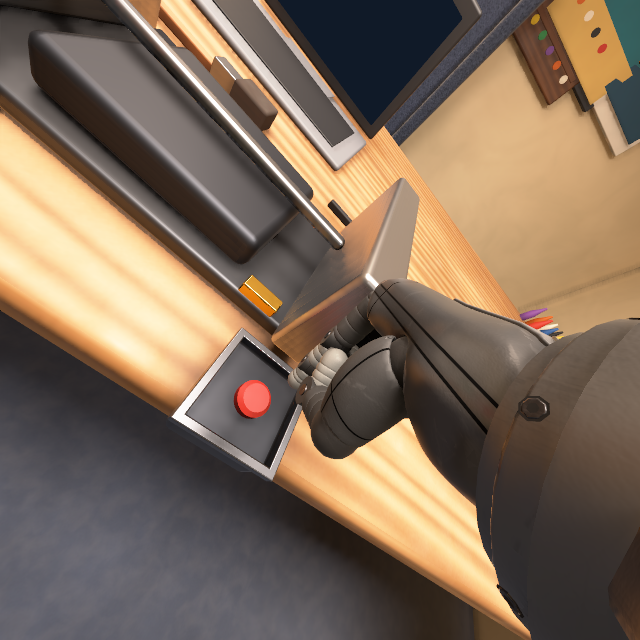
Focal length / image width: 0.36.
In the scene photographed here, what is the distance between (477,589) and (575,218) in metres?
2.52

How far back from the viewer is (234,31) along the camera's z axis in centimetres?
46.1

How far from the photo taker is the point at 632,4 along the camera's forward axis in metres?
1.24

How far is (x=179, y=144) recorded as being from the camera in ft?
0.69

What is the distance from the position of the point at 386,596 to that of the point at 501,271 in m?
2.40

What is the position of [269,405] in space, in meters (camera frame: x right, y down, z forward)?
(-0.037, 0.062, 0.186)

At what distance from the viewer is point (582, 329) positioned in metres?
1.93

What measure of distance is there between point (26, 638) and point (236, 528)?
1.503 feet

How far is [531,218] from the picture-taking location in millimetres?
1960

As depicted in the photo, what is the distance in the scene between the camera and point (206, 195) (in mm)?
208

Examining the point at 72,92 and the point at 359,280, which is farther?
the point at 72,92

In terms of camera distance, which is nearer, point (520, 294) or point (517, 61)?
point (517, 61)

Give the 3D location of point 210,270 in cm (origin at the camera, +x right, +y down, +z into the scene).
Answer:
(-9.8, -4.4, 23.0)

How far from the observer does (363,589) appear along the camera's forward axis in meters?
1.04

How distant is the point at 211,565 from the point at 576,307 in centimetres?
286.2

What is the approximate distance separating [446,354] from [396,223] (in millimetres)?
198

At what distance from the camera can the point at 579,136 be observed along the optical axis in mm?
1606

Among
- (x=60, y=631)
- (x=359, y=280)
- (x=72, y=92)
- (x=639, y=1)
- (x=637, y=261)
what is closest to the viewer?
(x=359, y=280)

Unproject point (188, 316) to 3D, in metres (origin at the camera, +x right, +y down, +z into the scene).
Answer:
(-0.112, -0.003, 0.219)

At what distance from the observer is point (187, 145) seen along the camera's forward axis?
8.43 inches

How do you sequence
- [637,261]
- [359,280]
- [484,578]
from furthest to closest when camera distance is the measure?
1. [637,261]
2. [484,578]
3. [359,280]

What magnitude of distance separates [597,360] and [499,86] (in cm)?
236.3

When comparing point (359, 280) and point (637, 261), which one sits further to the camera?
point (637, 261)
